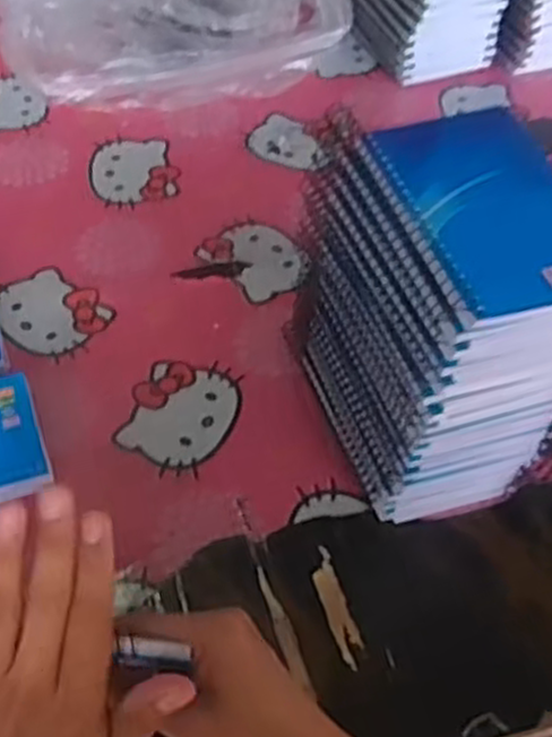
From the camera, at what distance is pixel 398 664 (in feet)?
1.582

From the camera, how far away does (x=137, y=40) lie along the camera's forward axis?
766mm

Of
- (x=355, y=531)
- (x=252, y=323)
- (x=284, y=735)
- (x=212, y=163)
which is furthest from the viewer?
(x=212, y=163)

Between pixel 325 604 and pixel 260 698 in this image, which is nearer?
pixel 260 698

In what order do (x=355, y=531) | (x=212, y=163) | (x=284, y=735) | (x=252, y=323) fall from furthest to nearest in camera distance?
(x=212, y=163) → (x=252, y=323) → (x=355, y=531) → (x=284, y=735)

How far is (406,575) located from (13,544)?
0.251 metres

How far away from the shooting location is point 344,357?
1.705 ft

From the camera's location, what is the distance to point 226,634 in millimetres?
398

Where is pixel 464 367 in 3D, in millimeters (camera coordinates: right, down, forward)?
(86, 0, 409)

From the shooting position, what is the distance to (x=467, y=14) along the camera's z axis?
2.591 ft

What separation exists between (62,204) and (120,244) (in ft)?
0.234

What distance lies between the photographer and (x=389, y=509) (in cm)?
52.3

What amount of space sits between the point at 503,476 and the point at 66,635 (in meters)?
0.283

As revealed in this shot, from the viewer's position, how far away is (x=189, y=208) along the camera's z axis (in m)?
0.695

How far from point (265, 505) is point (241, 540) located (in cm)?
2.9

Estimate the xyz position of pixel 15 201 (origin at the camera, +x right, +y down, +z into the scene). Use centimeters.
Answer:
(-21.7, -13.9, 68.3)

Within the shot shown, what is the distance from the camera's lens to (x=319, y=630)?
48.8 cm

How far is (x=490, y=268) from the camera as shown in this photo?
396mm

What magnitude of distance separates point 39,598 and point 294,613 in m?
0.178

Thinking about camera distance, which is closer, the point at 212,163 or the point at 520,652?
the point at 520,652

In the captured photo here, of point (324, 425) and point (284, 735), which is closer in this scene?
point (284, 735)

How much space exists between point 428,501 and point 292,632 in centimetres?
11.2

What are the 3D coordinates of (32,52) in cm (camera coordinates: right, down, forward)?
(-22.3, -28.9, 75.2)
